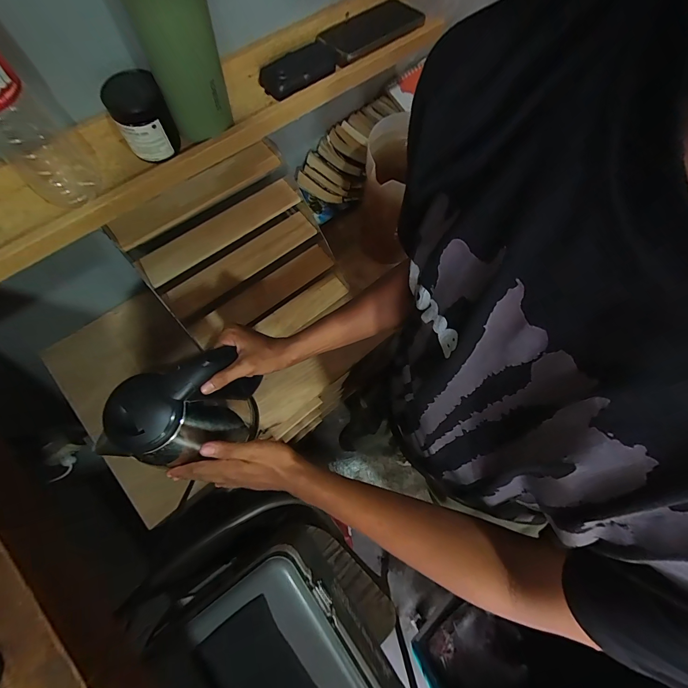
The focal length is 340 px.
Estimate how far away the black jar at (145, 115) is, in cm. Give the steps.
Edges: (119, 72), (167, 160)
True size ≈ 11.9 cm
Size in the image = √((167 - 119)² + (160 - 72)²) = 100 px
Depth = focal length · true size / size in the image = 340 · 11.9 / 100 = 40.5 cm
